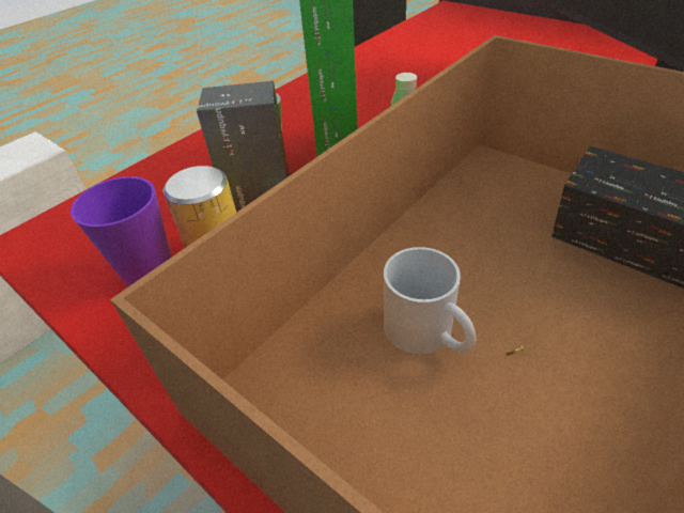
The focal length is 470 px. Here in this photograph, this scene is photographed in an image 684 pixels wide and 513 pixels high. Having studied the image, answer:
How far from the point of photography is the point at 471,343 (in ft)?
1.436

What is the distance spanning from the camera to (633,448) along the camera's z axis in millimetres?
408

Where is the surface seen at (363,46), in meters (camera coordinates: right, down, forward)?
(0.051, -0.491, 1.107)

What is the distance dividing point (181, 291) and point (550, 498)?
344 mm

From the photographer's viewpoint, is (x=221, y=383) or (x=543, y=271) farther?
(x=543, y=271)

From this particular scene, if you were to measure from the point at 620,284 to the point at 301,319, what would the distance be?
36.4cm

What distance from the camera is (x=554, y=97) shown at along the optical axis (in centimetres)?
65.0

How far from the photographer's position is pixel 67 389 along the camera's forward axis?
1.312m

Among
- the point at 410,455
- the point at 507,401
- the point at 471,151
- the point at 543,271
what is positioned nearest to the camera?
the point at 410,455

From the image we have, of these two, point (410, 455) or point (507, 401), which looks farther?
point (507, 401)

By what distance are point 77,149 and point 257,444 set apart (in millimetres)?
2395

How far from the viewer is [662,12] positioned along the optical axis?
67.2cm

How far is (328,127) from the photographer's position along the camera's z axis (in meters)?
0.586

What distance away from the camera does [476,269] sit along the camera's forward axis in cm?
57.0

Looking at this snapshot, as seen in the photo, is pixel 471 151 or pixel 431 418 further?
pixel 471 151

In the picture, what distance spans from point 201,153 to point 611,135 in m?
0.624

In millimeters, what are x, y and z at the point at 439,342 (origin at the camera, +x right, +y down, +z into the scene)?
(100, 88, 484)

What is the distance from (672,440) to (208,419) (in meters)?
0.394

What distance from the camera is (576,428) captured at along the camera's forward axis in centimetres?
42.4

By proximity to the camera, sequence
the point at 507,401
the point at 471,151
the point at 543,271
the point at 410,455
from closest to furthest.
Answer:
the point at 410,455, the point at 507,401, the point at 543,271, the point at 471,151

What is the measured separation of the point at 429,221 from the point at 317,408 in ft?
0.992

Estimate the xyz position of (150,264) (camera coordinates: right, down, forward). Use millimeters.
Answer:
(-227, 9, 561)

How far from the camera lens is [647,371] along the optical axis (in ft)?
1.509
